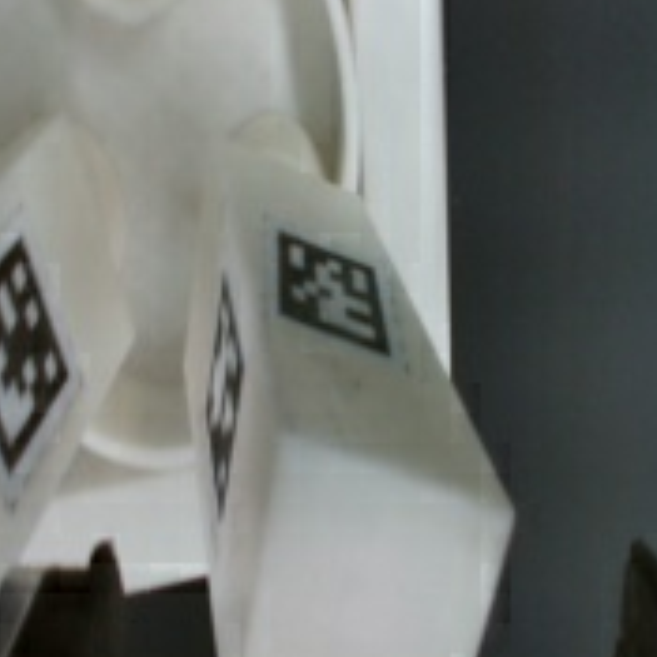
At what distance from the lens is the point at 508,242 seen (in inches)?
7.10

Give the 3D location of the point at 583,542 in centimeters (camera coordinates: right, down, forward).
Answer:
(8.9, 4.2, 20.8)

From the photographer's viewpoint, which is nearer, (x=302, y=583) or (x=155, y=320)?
(x=302, y=583)

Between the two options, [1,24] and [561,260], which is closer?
[1,24]

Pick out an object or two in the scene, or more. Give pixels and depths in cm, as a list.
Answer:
- seat (174,80): 15.8 cm

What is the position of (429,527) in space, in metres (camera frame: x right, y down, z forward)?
(0.015, 0.016, 0.086)

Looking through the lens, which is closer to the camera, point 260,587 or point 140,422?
point 260,587

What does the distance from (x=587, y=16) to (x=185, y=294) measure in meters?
0.123

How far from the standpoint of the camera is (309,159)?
0.158m

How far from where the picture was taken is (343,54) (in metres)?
0.136

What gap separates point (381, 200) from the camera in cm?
14.5

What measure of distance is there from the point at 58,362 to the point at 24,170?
0.024m

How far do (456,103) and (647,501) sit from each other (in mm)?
107

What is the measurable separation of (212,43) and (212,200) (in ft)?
0.124

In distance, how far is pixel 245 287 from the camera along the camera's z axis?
0.102m

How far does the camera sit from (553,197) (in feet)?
0.583

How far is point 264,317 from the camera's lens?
97 mm

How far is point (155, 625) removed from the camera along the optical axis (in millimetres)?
208
